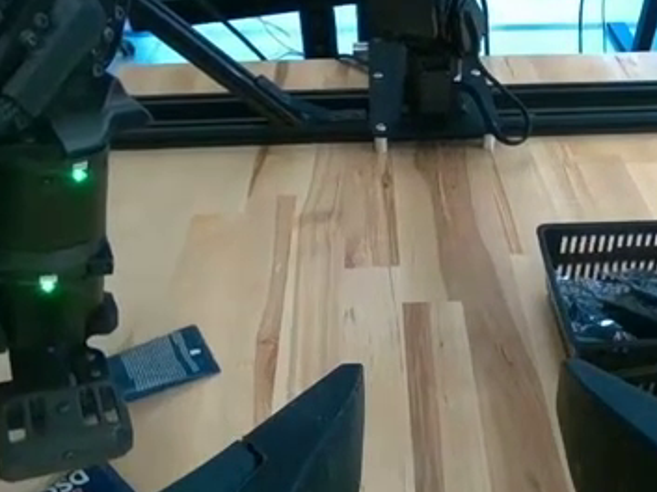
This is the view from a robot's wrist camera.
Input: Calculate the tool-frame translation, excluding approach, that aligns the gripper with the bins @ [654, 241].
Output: 16.4 cm right, then 7.2 cm down
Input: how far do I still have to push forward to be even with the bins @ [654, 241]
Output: 32.7 cm
